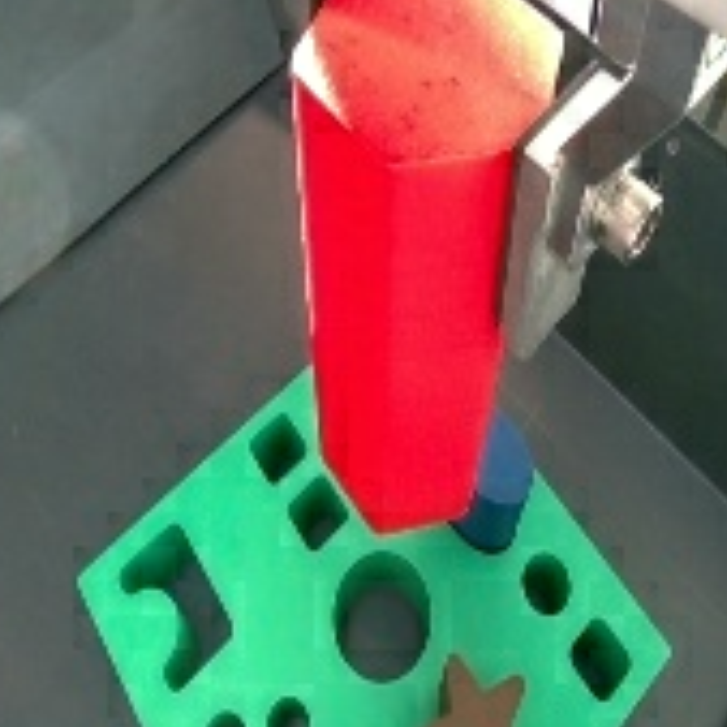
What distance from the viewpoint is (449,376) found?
5.97 inches

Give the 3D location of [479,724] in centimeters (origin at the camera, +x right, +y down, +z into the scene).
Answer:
(5.1, 11.9, 29.3)

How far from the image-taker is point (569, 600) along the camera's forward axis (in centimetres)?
36.3

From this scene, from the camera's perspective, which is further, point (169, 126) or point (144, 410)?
point (169, 126)

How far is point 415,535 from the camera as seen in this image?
1.244 ft

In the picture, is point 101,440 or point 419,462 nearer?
point 419,462

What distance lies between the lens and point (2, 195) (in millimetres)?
493

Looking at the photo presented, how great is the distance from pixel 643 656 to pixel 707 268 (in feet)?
0.556

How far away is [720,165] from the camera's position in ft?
1.158

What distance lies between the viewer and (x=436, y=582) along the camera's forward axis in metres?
0.368

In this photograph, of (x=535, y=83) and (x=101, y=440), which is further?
(x=101, y=440)

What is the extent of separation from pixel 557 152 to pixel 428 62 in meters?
0.031

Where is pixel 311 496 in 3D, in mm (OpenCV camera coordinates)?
(-30, 60, 406)

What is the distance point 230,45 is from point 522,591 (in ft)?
1.334

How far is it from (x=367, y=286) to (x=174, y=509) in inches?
11.24

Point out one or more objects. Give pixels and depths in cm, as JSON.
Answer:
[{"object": "prism", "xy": [419, 243], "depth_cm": 12.2}]

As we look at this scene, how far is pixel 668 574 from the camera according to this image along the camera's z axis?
0.415 m

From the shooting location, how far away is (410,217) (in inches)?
4.60
